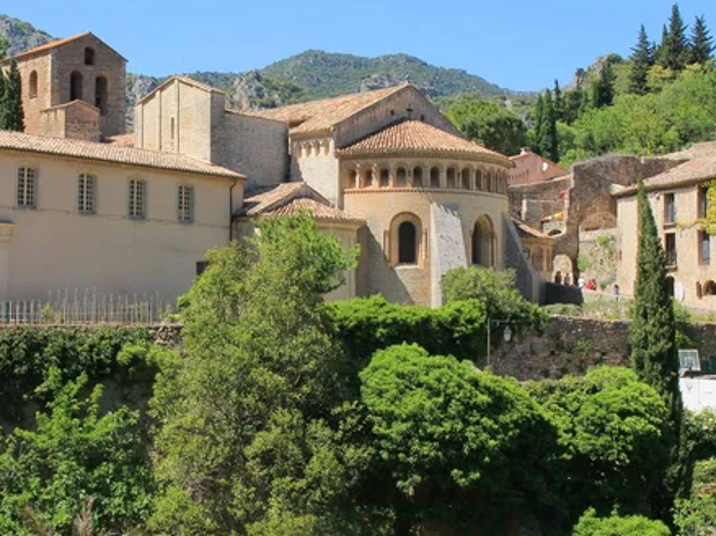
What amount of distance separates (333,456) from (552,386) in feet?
26.0

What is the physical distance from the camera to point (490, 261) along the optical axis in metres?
43.2

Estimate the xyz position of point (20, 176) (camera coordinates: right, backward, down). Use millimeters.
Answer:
(-10117, -32939, -2737)

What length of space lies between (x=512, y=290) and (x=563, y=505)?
11.6m

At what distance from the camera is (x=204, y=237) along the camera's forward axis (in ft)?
123

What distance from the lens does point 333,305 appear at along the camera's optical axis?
3001cm

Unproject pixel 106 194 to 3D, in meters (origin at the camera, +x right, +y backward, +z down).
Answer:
(-7.93, -34.72, -2.32)

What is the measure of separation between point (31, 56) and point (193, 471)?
115 feet

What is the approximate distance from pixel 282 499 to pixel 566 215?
4091cm

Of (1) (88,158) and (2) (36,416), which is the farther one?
(1) (88,158)

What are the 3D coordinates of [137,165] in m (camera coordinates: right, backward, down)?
(-7.06, -35.31, -3.29)

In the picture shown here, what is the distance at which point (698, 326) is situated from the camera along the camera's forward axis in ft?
130

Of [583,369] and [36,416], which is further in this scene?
[583,369]

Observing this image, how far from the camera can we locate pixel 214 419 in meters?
23.8

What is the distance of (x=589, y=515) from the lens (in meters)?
26.4

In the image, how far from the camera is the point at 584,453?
2716 cm

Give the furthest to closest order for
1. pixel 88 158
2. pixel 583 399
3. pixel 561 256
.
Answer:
pixel 561 256 > pixel 88 158 > pixel 583 399

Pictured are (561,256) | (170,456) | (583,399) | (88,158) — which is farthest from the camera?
(561,256)

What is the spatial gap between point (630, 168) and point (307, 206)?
28679mm

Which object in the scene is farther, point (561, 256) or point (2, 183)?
point (561, 256)

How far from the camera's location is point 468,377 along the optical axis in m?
26.2

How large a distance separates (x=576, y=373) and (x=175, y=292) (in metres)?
13.5

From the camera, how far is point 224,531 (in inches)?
907
